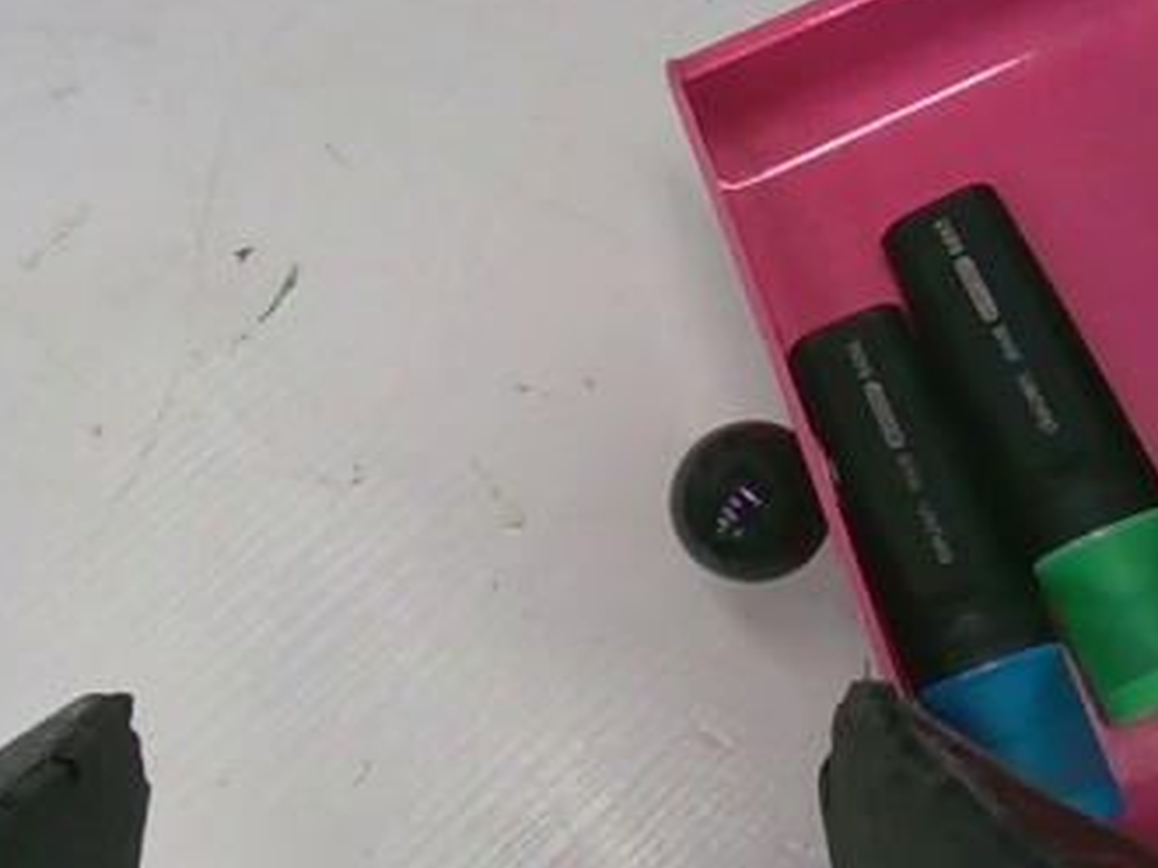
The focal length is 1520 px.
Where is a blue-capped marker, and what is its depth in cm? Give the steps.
Pixel: (953, 586)
Endpoints: (875, 611), (1017, 552)
Apparent size = sqrt((1017 - 875)**2 + (611 - 552)**2) = 154 px
Real size ~ 2.7 cm
Depth = focal length * real size / apparent size = 1520 * 2.7 / 154 = 26.6 cm
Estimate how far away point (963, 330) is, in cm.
28.4
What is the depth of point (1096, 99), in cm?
29.4
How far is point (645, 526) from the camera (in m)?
0.364
